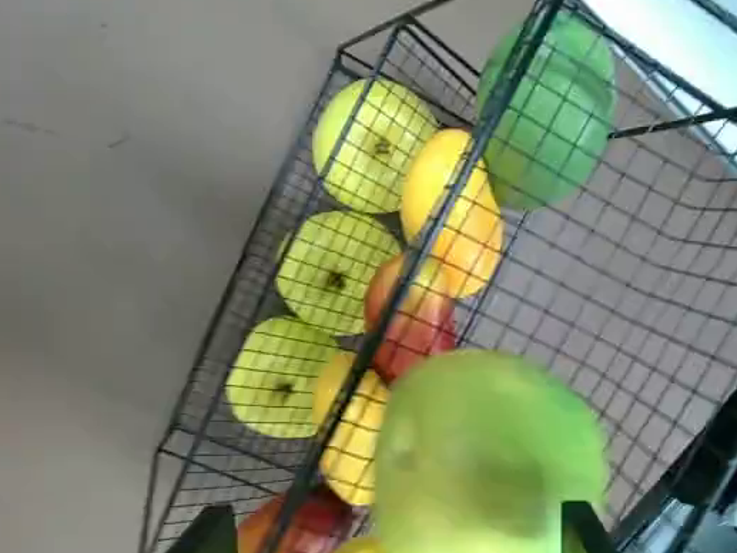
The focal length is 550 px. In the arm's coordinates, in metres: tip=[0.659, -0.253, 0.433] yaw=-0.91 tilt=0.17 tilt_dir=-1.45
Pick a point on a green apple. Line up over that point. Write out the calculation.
Green apple: at (489, 466)
Going straight down, the gripper lands at: (397, 470)
Offset right in the image ~ 0.026 m
Offset up in the image ~ 0.006 m
Image right, in the arm's axes = (cos(yaw), sin(yaw)) = (cos(-0.91), sin(-0.91)) = (0.614, -0.790)
Image up, in the arm's axes = (-sin(yaw), cos(yaw)) = (0.790, 0.614)
Move = offset right * image right + offset up * image up = 0.026 * (0.614, -0.790) + 0.006 * (0.790, 0.614) = (0.021, -0.017) m
New position = tip + move = (0.659, -0.253) + (0.021, -0.017) = (0.680, -0.270) m
Length of the move = sqrt(0.021**2 + (-0.017)**2) = 0.027 m
Lined up to begin with (within 0.02 m)? 0.027 >= 0.02, so no
